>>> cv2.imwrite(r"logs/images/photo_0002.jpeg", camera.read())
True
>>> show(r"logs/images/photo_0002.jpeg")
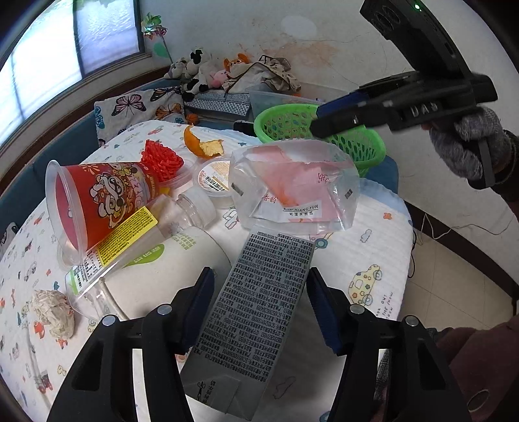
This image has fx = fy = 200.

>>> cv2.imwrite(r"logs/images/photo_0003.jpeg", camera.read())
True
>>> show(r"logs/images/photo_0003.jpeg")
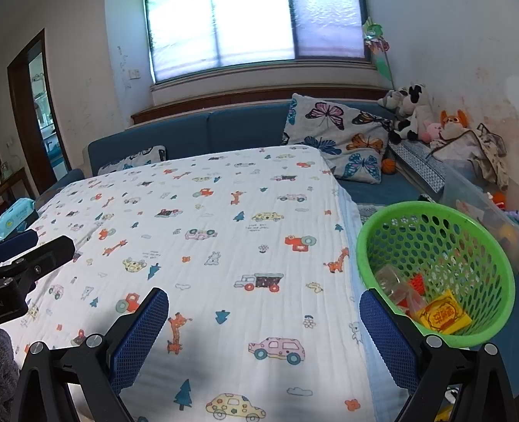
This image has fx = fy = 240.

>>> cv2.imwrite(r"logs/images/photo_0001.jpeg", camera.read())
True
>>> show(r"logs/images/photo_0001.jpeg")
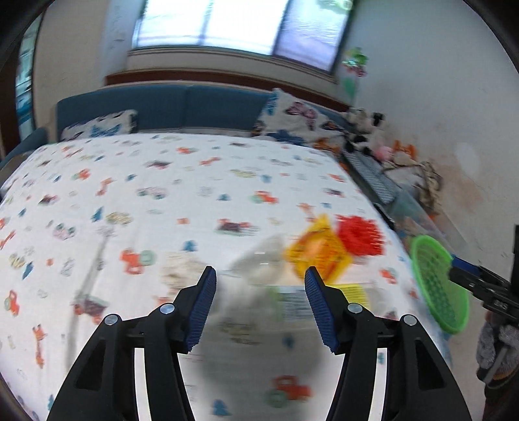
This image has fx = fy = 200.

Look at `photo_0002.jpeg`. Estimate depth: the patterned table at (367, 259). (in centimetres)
17.2 cm

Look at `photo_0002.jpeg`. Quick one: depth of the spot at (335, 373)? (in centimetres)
11.1 cm

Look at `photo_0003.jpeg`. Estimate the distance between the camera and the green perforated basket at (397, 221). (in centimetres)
35.6 cm

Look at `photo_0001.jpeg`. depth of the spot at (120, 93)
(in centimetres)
81.4 cm

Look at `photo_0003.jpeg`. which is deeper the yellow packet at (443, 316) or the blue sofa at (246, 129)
the blue sofa

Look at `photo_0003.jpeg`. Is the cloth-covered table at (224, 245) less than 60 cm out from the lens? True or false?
true

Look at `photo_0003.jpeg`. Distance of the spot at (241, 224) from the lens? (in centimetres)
37.6 cm

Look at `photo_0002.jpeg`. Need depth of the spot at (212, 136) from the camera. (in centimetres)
34.0 cm

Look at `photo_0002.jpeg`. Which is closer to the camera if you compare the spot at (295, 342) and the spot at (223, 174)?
the spot at (295, 342)

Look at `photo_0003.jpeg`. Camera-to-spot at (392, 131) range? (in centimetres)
114.9 cm

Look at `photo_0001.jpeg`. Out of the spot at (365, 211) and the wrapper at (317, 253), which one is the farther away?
the spot at (365, 211)

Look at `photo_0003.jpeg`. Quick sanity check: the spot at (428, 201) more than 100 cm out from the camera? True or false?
false

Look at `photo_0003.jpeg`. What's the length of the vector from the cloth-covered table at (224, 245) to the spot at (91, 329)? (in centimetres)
22.7 cm

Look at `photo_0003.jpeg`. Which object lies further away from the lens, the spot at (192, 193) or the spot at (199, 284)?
the spot at (192, 193)

